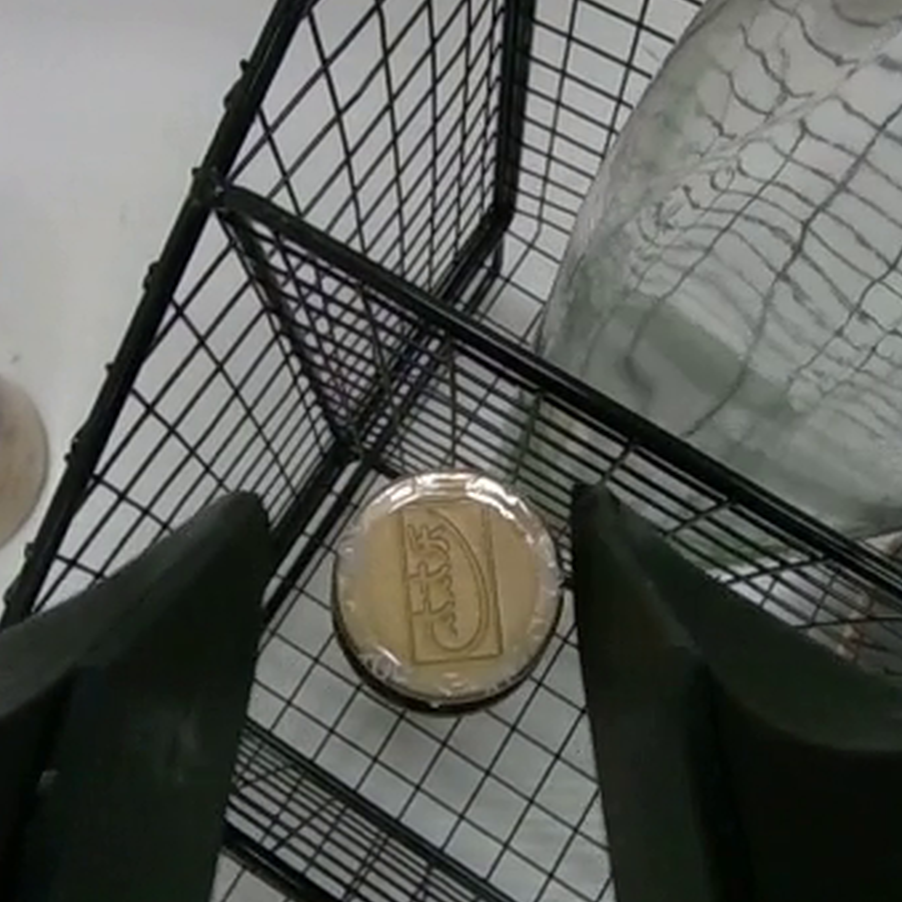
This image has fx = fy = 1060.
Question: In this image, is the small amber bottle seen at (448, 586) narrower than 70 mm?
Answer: yep

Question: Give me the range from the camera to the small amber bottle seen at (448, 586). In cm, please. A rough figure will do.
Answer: around 12 cm

